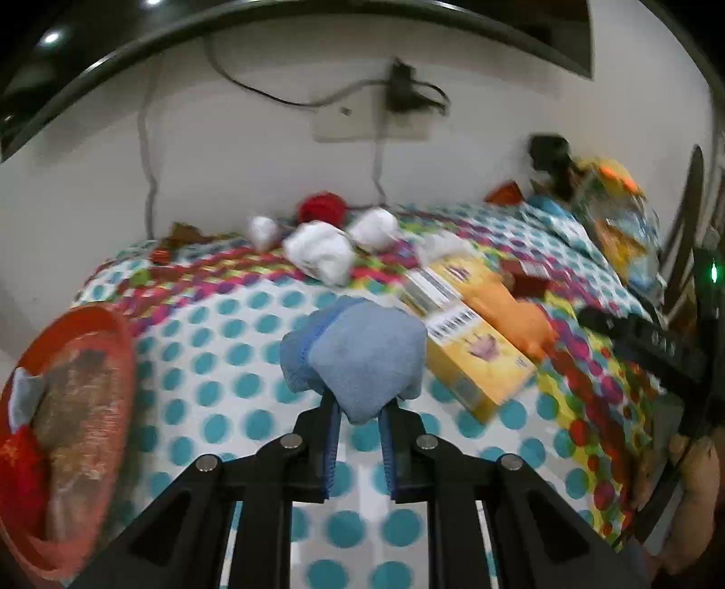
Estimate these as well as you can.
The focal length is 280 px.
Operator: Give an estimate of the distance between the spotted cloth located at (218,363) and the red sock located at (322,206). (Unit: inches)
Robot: It's about 8.5 in.
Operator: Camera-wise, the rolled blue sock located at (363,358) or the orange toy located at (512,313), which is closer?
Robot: The rolled blue sock, by the look of it.
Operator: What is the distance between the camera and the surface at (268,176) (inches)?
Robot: Roughly 14.1 in from the viewpoint.
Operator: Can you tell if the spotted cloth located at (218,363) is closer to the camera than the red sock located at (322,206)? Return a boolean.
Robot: True
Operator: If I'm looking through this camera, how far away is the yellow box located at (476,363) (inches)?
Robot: 6.9 in or so.
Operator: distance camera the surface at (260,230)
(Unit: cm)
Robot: 32.0 cm.
